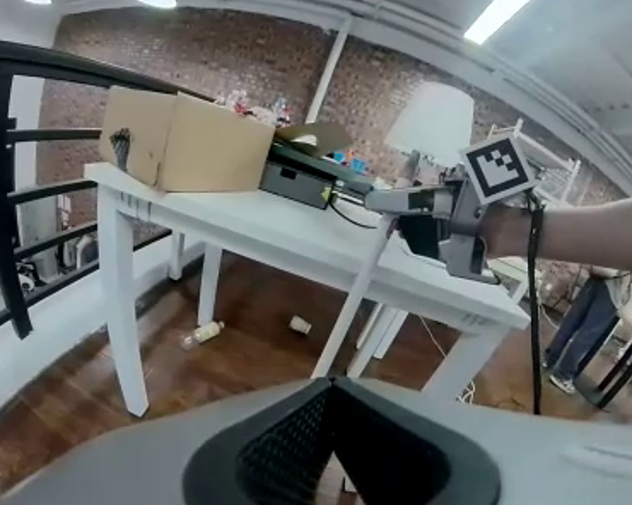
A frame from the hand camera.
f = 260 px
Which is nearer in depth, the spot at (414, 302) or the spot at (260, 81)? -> The spot at (414, 302).
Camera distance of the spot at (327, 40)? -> 270cm.
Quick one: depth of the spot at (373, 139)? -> 303cm.
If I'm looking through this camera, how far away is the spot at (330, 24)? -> 260cm.
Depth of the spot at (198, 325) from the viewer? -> 113cm.
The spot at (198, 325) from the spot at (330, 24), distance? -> 357cm.
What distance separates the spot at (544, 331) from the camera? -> 244cm.
